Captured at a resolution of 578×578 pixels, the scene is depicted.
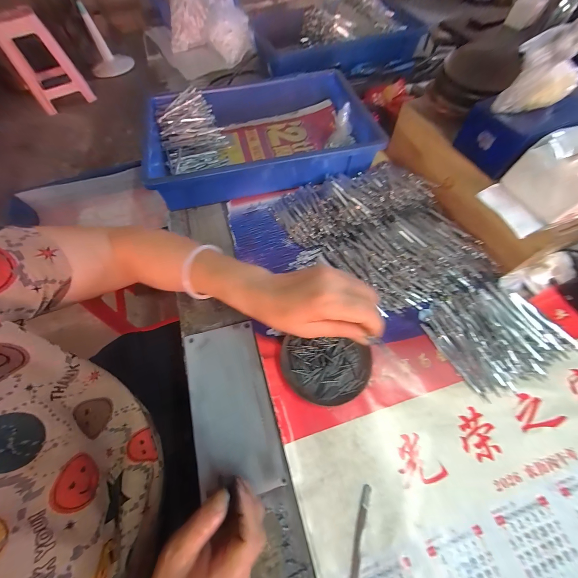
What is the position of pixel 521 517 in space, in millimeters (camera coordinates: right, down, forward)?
(244, 240, 259)

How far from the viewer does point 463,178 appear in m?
0.396

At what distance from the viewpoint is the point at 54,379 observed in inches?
9.65

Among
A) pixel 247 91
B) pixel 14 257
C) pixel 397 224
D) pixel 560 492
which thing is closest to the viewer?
pixel 14 257

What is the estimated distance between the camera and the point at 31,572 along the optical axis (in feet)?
0.614

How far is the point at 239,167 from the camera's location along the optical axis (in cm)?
41.3

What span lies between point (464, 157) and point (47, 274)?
55.0 cm

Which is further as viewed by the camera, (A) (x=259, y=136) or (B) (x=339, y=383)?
(A) (x=259, y=136)

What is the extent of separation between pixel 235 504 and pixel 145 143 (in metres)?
0.631

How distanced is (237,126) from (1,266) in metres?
0.559

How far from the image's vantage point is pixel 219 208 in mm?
476

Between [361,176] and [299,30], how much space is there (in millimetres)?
676

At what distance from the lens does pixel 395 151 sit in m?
0.521

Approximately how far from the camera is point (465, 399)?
1.017 feet

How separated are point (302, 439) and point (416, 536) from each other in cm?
14.2

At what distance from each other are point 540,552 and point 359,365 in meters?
0.239

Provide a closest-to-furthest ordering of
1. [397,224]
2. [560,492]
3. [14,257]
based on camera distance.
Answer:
[14,257]
[560,492]
[397,224]

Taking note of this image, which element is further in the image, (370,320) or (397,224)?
(397,224)

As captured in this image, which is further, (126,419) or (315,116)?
(315,116)

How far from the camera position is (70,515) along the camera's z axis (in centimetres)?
22.2

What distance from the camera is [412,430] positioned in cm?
29.7

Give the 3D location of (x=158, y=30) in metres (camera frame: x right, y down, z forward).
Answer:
(-0.490, -0.971, 0.932)

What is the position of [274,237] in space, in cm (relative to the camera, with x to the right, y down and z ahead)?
(-2.6, -9.3, 44.3)
